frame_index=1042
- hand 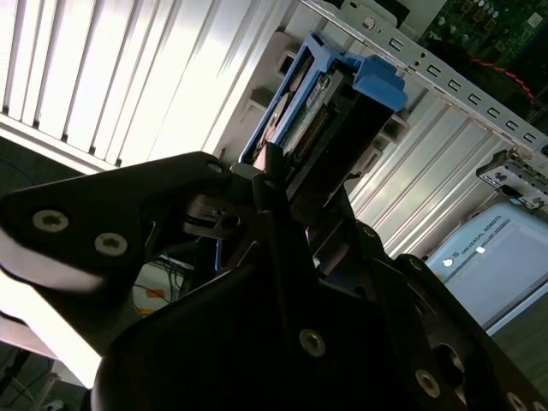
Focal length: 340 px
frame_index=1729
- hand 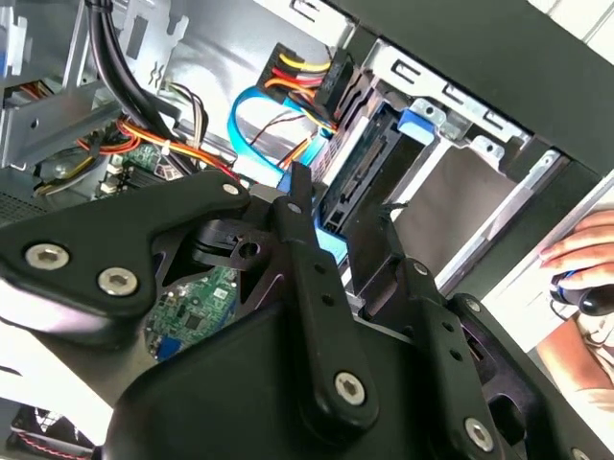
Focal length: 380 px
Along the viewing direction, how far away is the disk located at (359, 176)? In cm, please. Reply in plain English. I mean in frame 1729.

About 19.5 centimeters.

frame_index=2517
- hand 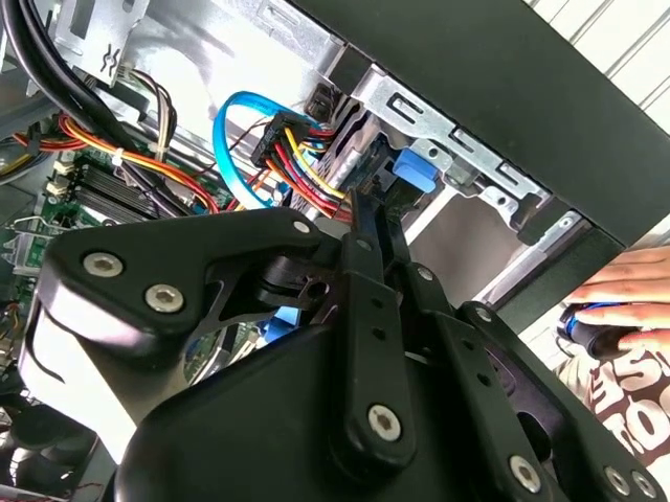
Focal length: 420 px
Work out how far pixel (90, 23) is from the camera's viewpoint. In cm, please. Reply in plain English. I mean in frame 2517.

About 21.5 centimeters.

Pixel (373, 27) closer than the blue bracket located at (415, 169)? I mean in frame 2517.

Yes

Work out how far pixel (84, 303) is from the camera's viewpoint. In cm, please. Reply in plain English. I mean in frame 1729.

Pixel (84, 303) sits about 6.1 centimeters away.

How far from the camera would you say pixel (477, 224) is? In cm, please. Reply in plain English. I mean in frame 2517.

About 22.4 centimeters from the camera.

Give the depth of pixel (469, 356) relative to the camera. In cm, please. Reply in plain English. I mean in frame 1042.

Roughly 9.4 centimeters.

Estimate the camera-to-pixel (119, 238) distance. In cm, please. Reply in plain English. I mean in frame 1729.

Roughly 7.5 centimeters from the viewpoint.

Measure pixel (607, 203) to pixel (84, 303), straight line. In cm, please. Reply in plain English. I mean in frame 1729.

Around 45.3 centimeters.

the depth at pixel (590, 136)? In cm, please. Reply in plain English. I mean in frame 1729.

About 16.1 centimeters.

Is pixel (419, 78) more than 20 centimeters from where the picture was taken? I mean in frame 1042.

Yes

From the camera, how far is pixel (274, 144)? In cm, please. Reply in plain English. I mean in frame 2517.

Depth: 15.9 centimeters.

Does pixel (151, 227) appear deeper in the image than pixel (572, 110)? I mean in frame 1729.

No

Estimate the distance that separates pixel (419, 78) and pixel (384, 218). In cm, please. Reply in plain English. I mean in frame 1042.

About 28.9 centimeters, straight-line.

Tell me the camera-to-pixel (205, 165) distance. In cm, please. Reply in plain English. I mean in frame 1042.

11.0 centimeters, roughly.

